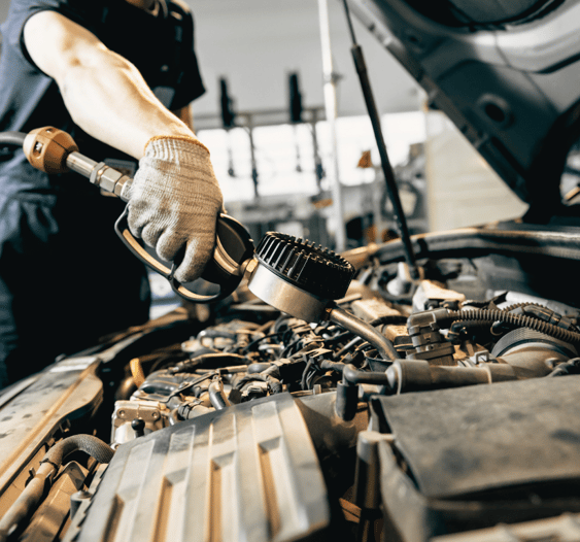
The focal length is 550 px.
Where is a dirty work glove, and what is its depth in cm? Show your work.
Position in the image: (176, 202)
Edges: (167, 136), (186, 281)
Apparent size = sqrt((186 - 167)^2 + (281 - 136)^2) = 146 px
True size: about 15.0 cm
Depth = focal length * true size / apparent size = 550 * 15.0 / 146 = 56.5 cm
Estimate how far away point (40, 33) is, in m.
0.686
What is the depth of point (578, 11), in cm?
60.2
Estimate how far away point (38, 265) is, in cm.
83.5
